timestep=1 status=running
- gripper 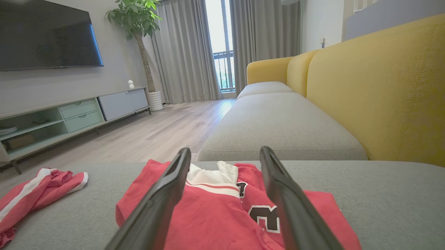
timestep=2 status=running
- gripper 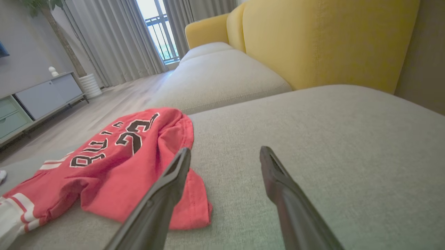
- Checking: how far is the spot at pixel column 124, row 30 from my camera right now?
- 3.05m
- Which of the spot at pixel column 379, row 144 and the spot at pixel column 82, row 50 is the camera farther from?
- the spot at pixel column 82, row 50
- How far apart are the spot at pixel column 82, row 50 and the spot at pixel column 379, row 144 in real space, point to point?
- 4.32m
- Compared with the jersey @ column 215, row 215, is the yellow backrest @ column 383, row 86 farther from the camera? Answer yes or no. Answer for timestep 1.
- yes
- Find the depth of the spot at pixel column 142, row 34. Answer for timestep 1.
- 2.97m
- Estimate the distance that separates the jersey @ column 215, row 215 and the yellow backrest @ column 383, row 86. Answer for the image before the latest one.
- 0.59m
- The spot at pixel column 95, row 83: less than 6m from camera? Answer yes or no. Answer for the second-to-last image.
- yes
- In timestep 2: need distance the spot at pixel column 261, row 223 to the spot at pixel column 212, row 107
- 0.46m
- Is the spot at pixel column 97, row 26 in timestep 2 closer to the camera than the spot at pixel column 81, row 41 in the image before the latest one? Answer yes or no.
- no
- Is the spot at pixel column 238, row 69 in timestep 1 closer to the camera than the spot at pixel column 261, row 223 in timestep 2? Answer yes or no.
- no
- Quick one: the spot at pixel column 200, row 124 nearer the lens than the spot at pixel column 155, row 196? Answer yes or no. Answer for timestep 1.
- no
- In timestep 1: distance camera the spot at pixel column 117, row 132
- 2.21m
